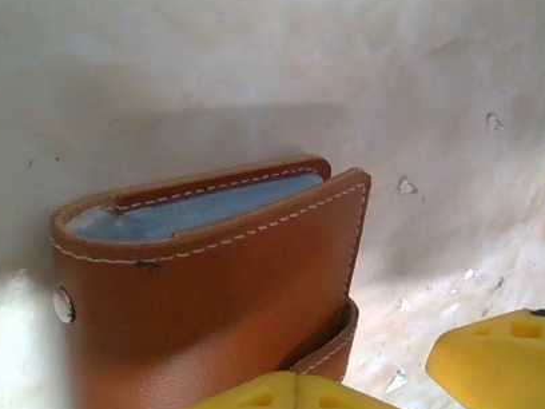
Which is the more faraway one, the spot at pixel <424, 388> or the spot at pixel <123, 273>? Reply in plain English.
Measured from the camera, the farther of the spot at pixel <424, 388> and the spot at pixel <123, 273> is the spot at pixel <424, 388>.
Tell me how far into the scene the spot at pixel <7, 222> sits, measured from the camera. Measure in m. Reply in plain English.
The distance from the camera to the spot at pixel <7, 222> comes out to 0.097 metres.
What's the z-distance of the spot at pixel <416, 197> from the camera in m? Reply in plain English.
In this image, the depth of the spot at pixel <416, 197> is roughly 0.182 metres.
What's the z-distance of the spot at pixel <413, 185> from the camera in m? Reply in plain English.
Seen from the camera, the spot at pixel <413, 185> lies at a depth of 0.179 metres.
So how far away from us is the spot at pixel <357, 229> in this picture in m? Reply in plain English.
The estimated depth of the spot at pixel <357, 229> from the camera is 0.133 metres.
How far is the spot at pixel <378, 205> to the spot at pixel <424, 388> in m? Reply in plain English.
The distance separating the spot at pixel <378, 205> and the spot at pixel <424, 388> is roughly 0.126 metres.
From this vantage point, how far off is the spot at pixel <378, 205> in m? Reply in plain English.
The picture puts the spot at pixel <378, 205> at a depth of 0.170 metres.
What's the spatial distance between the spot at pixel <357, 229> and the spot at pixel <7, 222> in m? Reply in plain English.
The straight-line distance between the spot at pixel <357, 229> and the spot at pixel <7, 222> is 0.079 metres.
